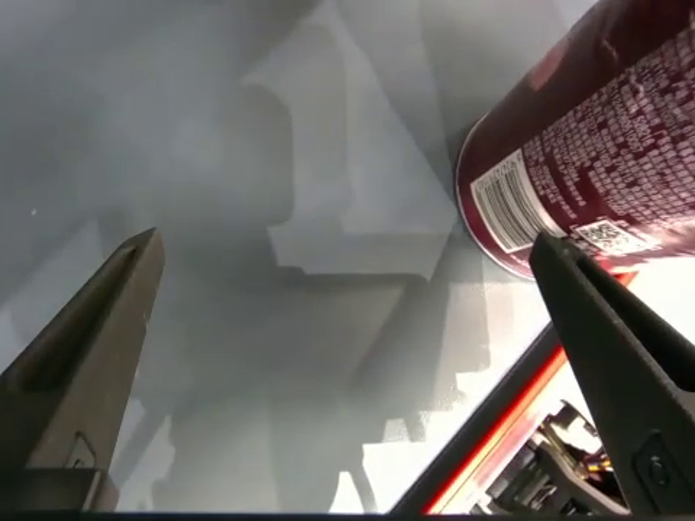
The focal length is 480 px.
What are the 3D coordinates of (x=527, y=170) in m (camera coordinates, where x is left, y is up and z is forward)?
(-0.047, 0.024, 0.129)

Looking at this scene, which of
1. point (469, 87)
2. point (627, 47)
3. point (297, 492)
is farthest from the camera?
point (469, 87)

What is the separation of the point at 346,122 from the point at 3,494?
144 millimetres

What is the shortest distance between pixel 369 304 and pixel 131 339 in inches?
3.16

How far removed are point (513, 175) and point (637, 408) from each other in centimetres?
6.9

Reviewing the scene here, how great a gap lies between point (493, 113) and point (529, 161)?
0.031 meters

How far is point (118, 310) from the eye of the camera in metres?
0.093

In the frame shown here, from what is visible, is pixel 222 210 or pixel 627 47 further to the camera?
pixel 222 210

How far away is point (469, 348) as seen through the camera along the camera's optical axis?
160 millimetres

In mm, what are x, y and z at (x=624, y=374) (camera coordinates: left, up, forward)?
(-51, -21, 92)

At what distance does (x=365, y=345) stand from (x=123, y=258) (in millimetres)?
83

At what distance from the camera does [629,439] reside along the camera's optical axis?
3.57 inches

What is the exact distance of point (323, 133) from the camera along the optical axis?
0.167 meters

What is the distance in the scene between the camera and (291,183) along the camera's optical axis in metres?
0.164

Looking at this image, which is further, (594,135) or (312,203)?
(312,203)

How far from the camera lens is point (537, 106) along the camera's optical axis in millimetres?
124

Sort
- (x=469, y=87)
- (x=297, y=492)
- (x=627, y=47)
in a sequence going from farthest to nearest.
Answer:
(x=469, y=87) > (x=297, y=492) > (x=627, y=47)

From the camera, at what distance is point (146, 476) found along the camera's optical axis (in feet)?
0.479

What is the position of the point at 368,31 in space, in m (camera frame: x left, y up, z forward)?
(-0.007, 0.083, 0.175)

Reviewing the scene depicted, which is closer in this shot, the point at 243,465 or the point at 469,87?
the point at 243,465

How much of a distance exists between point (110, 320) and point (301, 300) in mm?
75

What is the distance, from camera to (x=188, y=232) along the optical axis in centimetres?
15.9

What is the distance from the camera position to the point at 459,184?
0.544 feet
